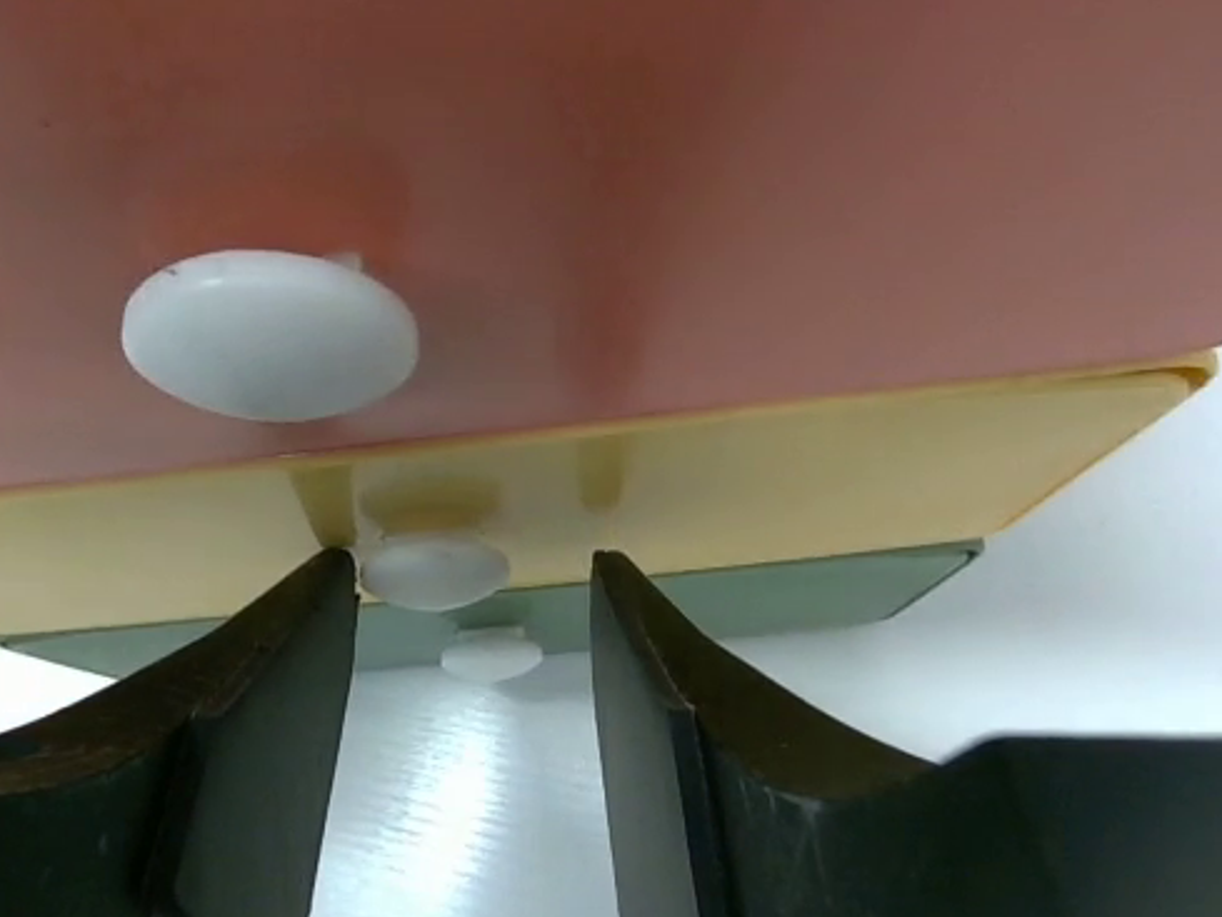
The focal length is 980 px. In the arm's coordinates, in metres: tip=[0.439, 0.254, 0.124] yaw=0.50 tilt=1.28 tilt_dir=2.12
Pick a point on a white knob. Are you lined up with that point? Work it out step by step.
White knob: at (248, 333)
Spot straight below the gripper: (468, 575)
Error right in the image ≈ -0.003 m
Error up in the image ≈ -0.003 m
Image right, in the arm's axes = (cos(yaw), sin(yaw)) = (cos(0.50), sin(0.50)) = (0.878, 0.479)
Image up, in the arm's axes = (-sin(yaw), cos(yaw)) = (-0.479, 0.878)
Move = error right × image right + error up × image up = -0.003 × (0.878, 0.479) + (-0.003) × (-0.479, 0.878) = (-0.001, -0.004) m
Goal = tip + move = (0.439, 0.254) + (-0.001, -0.004) = (0.438, 0.250) m
Length of the move = √((-0.001)² + (-0.004)²) = 0.004 m
Lined up (within 0.02 m)? 0.004 < 0.02, so yes
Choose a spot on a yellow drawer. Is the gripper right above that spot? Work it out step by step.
Yellow drawer: at (920, 468)
Spot straight below the gripper: (468, 575)
Error right in the image ≈ 0.063 m
Error up in the image ≈ 0.007 m
Image right, in the arm's axes = (cos(yaw), sin(yaw)) = (cos(0.50), sin(0.50)) = (0.878, 0.479)
Image up, in the arm's axes = (-sin(yaw), cos(yaw)) = (-0.479, 0.878)
Move = error right × image right + error up × image up = 0.063 × (0.878, 0.479) + 0.007 × (-0.479, 0.878) = (0.052, 0.036) m
Goal = tip + move = (0.439, 0.254) + (0.052, 0.036) = (0.491, 0.290) m
Length of the move = √(0.052² + 0.036²) = 0.063 m
Lined up (within 0.02 m)? 0.063 ≥ 0.02, so no
